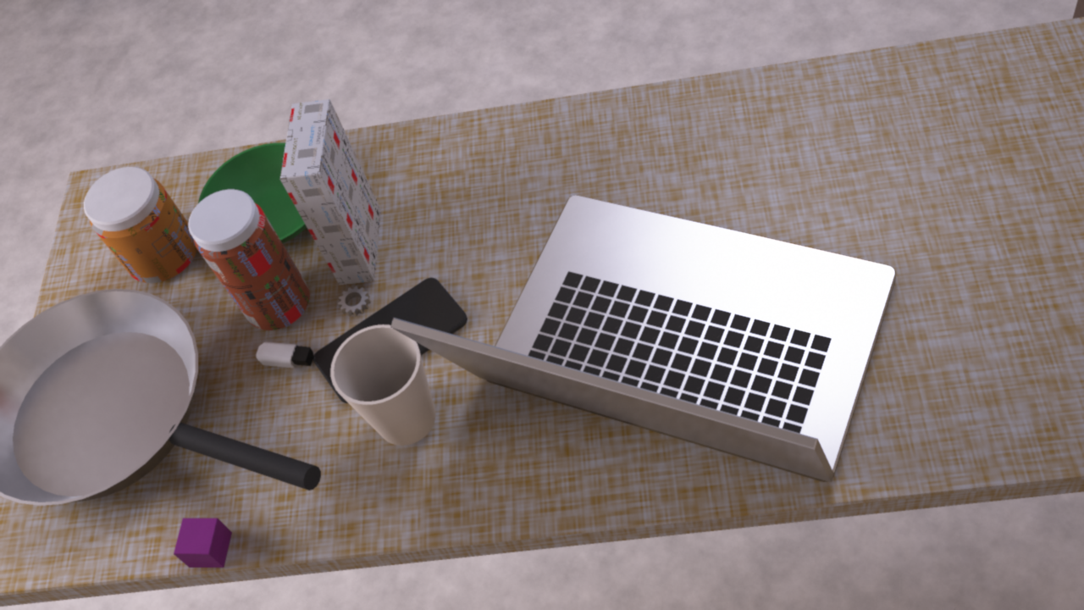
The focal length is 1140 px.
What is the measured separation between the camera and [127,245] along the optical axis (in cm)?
117.1

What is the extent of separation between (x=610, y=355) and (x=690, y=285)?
10.6 centimetres

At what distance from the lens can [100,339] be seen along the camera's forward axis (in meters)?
1.200

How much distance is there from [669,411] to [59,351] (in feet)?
2.280

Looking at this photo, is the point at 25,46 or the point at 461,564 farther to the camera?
the point at 25,46

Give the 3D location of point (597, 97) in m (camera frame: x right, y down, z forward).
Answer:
(0.062, -0.231, 1.274)

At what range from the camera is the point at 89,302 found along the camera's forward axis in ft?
3.887

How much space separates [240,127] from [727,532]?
1.327m

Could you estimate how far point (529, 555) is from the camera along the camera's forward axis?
1.751 m

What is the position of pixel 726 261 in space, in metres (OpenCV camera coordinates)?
(0.179, -0.042, 1.109)

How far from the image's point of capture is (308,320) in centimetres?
117.1

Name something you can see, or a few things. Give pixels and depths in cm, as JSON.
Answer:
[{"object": "laptop", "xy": [689, 334], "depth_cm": 107.0}, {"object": "plug", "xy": [284, 355], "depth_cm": 113.1}]

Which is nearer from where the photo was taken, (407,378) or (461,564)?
(407,378)

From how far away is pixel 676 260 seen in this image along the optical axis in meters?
1.120

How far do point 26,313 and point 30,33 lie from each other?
0.836 meters

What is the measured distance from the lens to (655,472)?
39.86 inches

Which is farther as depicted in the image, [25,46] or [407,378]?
[25,46]

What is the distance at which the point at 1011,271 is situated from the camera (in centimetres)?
106.3
